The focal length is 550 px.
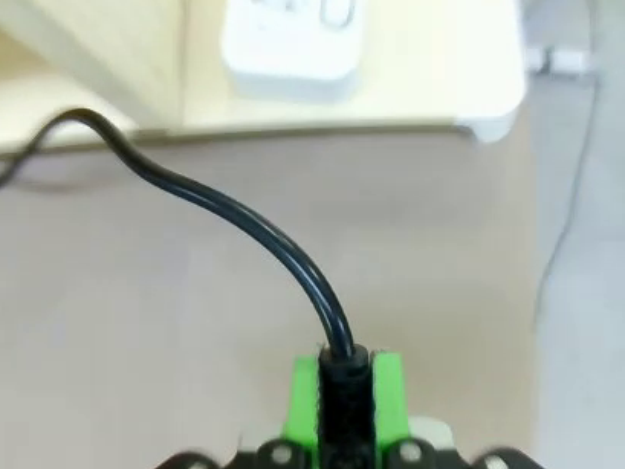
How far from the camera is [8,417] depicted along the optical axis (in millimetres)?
348

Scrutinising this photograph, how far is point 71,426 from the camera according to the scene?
1.135 ft

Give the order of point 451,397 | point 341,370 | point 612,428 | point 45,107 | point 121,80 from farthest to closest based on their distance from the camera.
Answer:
point 612,428 → point 451,397 → point 45,107 → point 121,80 → point 341,370

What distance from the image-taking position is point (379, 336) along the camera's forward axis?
1.127ft

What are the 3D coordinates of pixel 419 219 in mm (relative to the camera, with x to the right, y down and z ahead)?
(68, -10, 347)

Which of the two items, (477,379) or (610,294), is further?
(610,294)

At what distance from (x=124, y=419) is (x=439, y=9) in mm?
329

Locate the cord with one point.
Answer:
(229, 216)

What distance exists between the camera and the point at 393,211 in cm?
34.8

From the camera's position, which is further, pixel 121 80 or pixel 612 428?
pixel 612 428

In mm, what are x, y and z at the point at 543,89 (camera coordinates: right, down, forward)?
(563, -358, 1246)

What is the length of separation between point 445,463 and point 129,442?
0.30m

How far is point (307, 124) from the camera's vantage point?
0.31 m

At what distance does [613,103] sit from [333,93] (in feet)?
4.06

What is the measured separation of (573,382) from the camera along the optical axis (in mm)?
1201

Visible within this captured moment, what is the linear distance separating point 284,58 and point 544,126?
1.15 m

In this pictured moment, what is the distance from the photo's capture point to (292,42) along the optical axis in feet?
0.86

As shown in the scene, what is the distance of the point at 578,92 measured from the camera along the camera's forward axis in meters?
1.24
